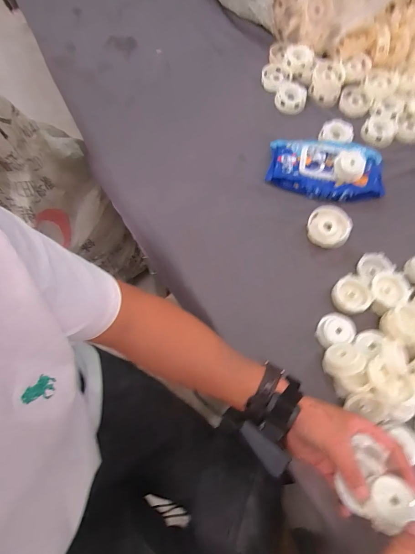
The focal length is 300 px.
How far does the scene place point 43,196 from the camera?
659 millimetres

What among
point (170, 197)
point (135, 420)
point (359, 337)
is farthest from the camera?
point (170, 197)

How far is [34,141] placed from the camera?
578 mm

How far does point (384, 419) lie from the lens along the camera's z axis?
1.329 feet

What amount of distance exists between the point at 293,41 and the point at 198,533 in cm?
94.2

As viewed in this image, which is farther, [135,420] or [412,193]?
[412,193]

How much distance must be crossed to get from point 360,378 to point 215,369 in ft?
0.640

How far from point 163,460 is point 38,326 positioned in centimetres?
34.2

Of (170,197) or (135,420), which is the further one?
(170,197)

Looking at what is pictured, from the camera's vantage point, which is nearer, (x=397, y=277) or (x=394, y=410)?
(x=394, y=410)

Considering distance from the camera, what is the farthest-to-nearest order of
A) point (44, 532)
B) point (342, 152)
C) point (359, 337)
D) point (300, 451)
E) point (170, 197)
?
1. point (170, 197)
2. point (342, 152)
3. point (359, 337)
4. point (300, 451)
5. point (44, 532)

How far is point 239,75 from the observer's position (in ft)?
2.248

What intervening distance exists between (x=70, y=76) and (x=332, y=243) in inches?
28.07

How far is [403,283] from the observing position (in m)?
0.453

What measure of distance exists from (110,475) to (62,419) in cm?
18.9

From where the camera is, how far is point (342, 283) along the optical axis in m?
0.470

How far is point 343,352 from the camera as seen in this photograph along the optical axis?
42.0cm

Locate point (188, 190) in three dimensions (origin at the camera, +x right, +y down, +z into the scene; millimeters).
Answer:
(-40, -183, 643)

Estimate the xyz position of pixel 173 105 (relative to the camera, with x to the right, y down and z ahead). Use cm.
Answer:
(-8.6, -43.0, 75.8)

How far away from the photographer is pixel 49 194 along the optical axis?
2.193 ft

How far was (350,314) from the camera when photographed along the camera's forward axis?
459 mm

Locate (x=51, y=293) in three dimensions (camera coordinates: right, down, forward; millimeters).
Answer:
(-140, 15, 271)

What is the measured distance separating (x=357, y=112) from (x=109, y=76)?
0.565 meters
